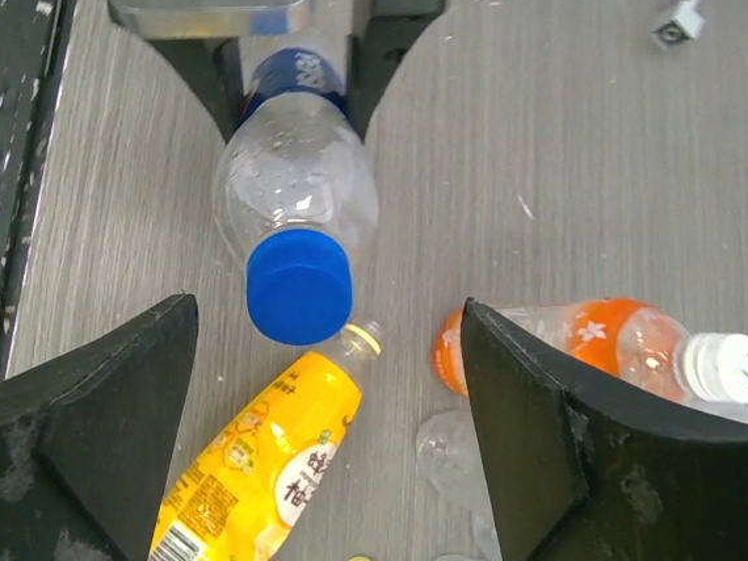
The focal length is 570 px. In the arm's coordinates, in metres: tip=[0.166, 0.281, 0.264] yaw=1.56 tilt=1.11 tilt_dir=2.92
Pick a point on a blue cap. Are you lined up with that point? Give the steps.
Blue cap: at (299, 277)
Going straight down, the gripper lands at: (316, 313)
Gap right in the image ≈ -0.006 m
Gap up in the image ≈ 0.009 m
Image right, in the arm's axes = (cos(yaw), sin(yaw)) = (cos(1.56), sin(1.56)) = (0.011, 1.000)
Image up, in the arm's axes = (-sin(yaw), cos(yaw)) = (-1.000, 0.011)
Move = gap right * image right + gap up * image up = -0.006 * (0.011, 1.000) + 0.009 * (-1.000, 0.011) = (-0.009, -0.006) m
Goal = tip + move = (0.166, 0.281) + (-0.009, -0.006) = (0.157, 0.275) m
Length of the move = sqrt((-0.009)^2 + (-0.006)^2) = 0.011 m
Lined up (within 0.02 m)? 0.011 < 0.02, so yes
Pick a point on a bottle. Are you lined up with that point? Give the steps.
Bottle: at (297, 205)
Going straight down, the gripper lands at: (316, 313)
Gap right in the image ≈ 0.002 m
Gap up in the image ≈ 0.036 m
Image right, in the arm's axes = (cos(yaw), sin(yaw)) = (cos(1.56), sin(1.56)) = (0.011, 1.000)
Image up, in the arm's axes = (-sin(yaw), cos(yaw)) = (-1.000, 0.011)
Move = gap right * image right + gap up * image up = 0.002 * (0.011, 1.000) + 0.036 * (-1.000, 0.011) = (-0.036, 0.002) m
Goal = tip + move = (0.166, 0.281) + (-0.036, 0.002) = (0.130, 0.283) m
Length of the move = sqrt((-0.036)^2 + 0.002^2) = 0.036 m
Lined up (within 0.02 m)? 0.036 >= 0.02, so no
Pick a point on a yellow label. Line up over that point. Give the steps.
Yellow label: at (238, 498)
Going straight down, the gripper lands at: (316, 313)
Gap right in the image ≈ 0.025 m (as if seen from straight overhead; perspective puts the point's pixel left of the landing spot)
Gap up in the image ≈ -0.092 m
Image right, in the arm's axes = (cos(yaw), sin(yaw)) = (cos(1.56), sin(1.56)) = (0.011, 1.000)
Image up, in the arm's axes = (-sin(yaw), cos(yaw)) = (-1.000, 0.011)
Move = gap right * image right + gap up * image up = 0.025 * (0.011, 1.000) + (-0.092) * (-1.000, 0.011) = (0.092, 0.024) m
Goal = tip + move = (0.166, 0.281) + (0.092, 0.024) = (0.258, 0.305) m
Length of the move = sqrt(0.092^2 + 0.024^2) = 0.095 m
Lined up already (within 0.02 m)? 0.095 >= 0.02, so no
